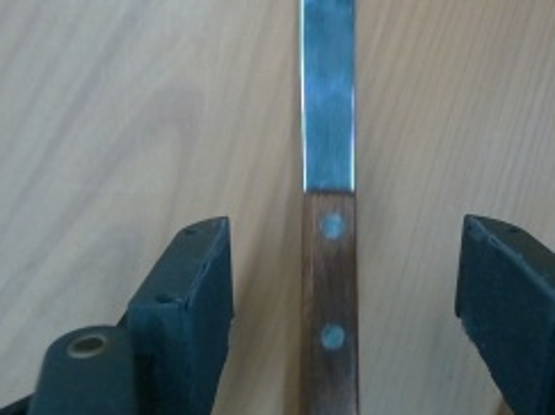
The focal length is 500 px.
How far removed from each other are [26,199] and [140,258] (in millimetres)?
33

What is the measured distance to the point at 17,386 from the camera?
0.422 feet

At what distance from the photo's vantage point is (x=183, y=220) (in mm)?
134

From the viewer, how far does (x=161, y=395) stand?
70 mm

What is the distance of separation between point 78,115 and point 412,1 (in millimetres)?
97

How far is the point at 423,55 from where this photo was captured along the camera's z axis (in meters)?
0.140

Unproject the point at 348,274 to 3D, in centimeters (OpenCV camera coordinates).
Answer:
(1.8, 1.7, 12.3)

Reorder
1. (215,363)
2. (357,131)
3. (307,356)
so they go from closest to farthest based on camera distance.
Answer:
(215,363) < (307,356) < (357,131)

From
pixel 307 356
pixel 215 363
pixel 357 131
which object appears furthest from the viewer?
pixel 357 131

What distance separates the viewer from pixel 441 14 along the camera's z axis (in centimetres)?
14.1

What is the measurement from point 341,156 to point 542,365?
0.247 ft

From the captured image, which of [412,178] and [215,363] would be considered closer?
[215,363]

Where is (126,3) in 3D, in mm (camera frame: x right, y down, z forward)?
(-40, -55, 137)

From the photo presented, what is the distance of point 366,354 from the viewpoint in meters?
0.135

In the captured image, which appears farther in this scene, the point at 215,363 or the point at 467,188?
the point at 467,188

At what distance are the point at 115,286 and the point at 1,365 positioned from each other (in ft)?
0.113

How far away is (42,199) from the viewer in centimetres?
13.2

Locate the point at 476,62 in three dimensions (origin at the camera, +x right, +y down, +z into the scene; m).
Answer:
(0.058, -0.042, 0.141)

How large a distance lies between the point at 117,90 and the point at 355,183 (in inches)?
2.67

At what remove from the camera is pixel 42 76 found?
13.4cm

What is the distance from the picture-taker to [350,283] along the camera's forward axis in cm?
11.9

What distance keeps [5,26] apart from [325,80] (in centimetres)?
8.5

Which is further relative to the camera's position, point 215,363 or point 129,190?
point 129,190
